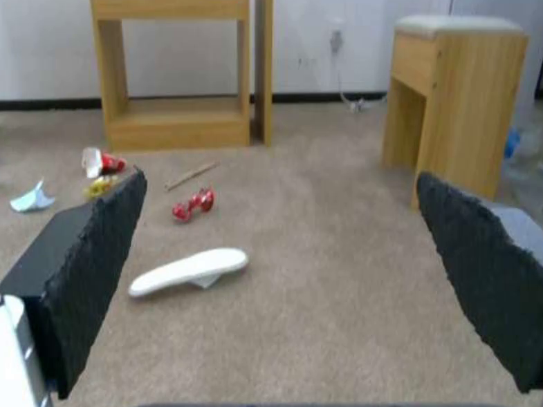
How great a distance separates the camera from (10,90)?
5.622ft

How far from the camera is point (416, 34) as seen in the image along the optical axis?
3.297ft

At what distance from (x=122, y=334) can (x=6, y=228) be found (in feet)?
1.735

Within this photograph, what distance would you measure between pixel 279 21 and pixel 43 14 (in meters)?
1.275

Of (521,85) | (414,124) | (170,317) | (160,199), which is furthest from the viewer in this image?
(521,85)

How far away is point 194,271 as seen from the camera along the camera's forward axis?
2.286 feet

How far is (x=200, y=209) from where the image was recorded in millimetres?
979

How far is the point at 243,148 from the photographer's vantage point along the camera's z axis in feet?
4.529

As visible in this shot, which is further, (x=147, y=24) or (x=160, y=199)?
(x=147, y=24)

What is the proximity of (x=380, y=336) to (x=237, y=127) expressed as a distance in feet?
2.967

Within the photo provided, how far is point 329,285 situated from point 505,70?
653 millimetres

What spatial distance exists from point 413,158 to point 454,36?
1.543 feet

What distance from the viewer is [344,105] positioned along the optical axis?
79.70 inches

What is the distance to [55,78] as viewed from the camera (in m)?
1.741

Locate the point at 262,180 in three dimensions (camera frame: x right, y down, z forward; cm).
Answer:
(-3.5, -6.3, 116.0)

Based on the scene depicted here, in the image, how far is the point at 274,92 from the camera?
199.2 cm

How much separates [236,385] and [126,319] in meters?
0.250

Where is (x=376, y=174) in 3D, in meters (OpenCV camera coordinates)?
(0.380, -0.081, 1.229)

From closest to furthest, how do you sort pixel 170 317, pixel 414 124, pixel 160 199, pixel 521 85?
pixel 170 317
pixel 160 199
pixel 414 124
pixel 521 85

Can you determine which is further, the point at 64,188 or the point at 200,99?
the point at 200,99

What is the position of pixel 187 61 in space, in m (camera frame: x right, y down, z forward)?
(-0.478, -0.606, 1.833)

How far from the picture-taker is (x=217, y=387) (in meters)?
0.540

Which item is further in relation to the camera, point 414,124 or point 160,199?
point 414,124
